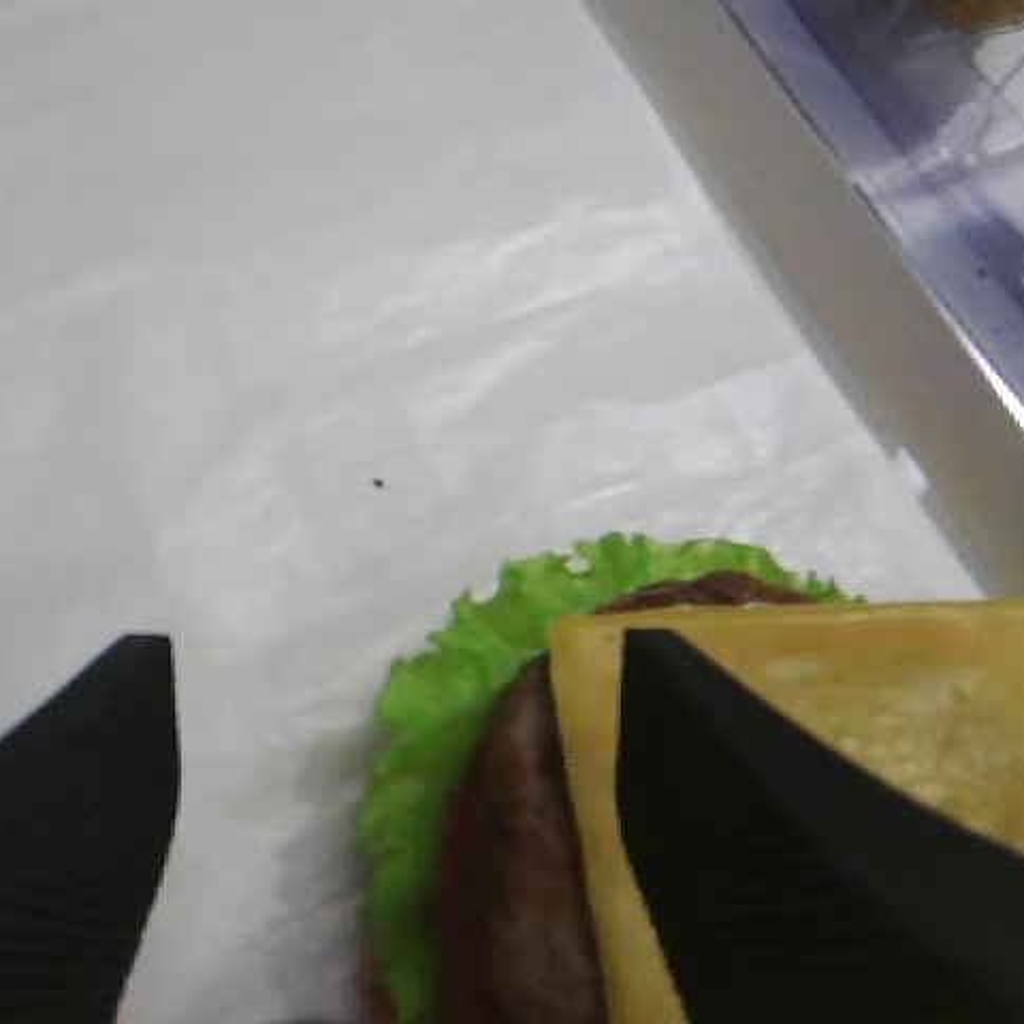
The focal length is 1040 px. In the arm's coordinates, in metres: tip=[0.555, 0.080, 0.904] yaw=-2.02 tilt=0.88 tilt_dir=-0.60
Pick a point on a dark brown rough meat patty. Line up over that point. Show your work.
Dark brown rough meat patty: pixel (521, 961)
Going straight down, the gripper lands at: (323, 813)
Gap right in the picture ≈ 0.021 m
Gap up in the picture ≈ -0.025 m
Picture right, in the arm's axes = (cos(yaw), sin(yaw)) = (cos(-2.02), sin(-2.02)) = (-0.434, -0.901)
Picture up, in the arm's axes = (-sin(yaw), cos(yaw)) = (0.901, -0.434)
Move = gap right × picture right + gap up × picture up = 0.021 × (-0.434, -0.901) + (-0.025) × (0.901, -0.434) = (-0.032, -0.008) m
Target = tip + move = (0.555, 0.080) + (-0.032, -0.008) = (0.523, 0.072) m
Distance to move = √((-0.032)² + (-0.008)²) = 0.033 m
Lined up before moving (within 0.02 m)? 0.033 ≥ 0.02, so no
